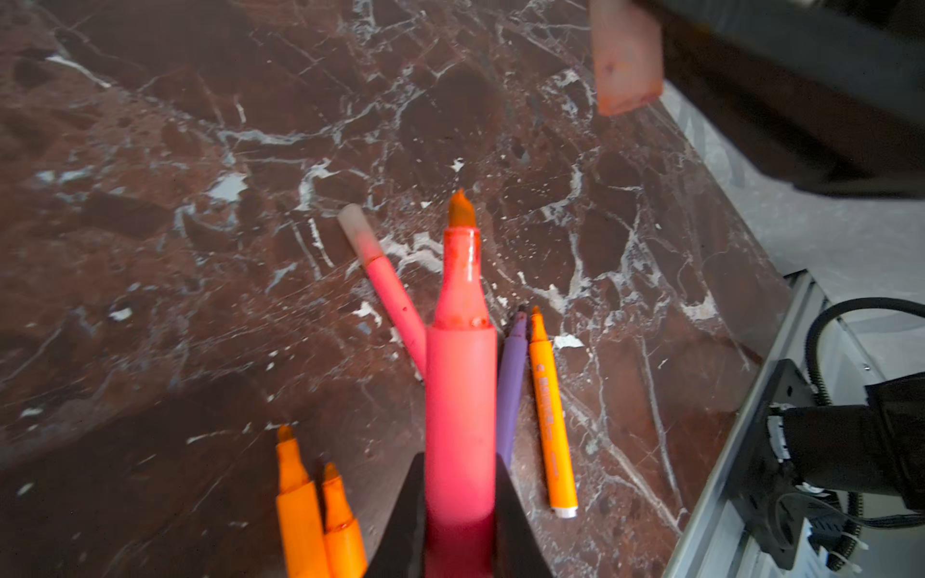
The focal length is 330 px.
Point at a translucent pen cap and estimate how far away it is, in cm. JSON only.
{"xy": [351, 217], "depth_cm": 19.9}
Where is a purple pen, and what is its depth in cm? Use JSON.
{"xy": [515, 344], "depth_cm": 21.6}
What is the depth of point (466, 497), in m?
0.066
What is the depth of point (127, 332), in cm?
14.6
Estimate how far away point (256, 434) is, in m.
0.153
